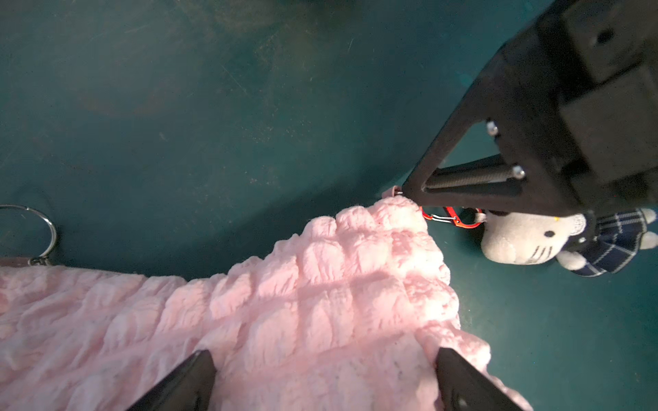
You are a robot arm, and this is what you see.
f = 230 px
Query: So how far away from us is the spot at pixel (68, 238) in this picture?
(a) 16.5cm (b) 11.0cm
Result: (a)
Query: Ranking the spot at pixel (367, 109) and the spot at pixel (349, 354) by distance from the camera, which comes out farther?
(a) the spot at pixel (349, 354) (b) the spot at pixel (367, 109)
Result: (b)
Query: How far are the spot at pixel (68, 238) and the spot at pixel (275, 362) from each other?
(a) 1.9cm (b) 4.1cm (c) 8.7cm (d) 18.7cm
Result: (d)
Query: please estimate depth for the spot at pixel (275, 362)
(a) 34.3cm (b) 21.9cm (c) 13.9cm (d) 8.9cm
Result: (d)
